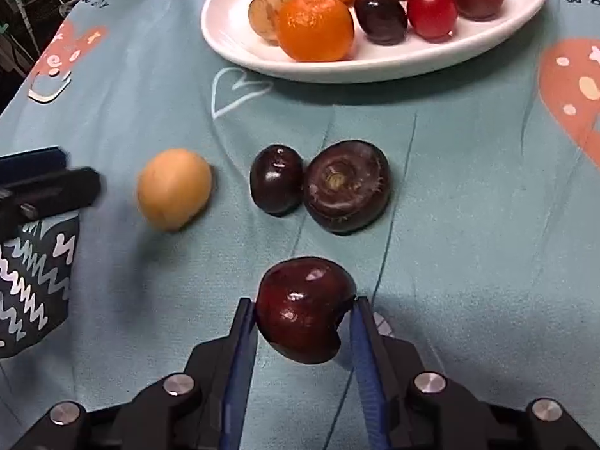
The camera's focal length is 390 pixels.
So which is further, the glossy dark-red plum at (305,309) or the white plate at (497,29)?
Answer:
the white plate
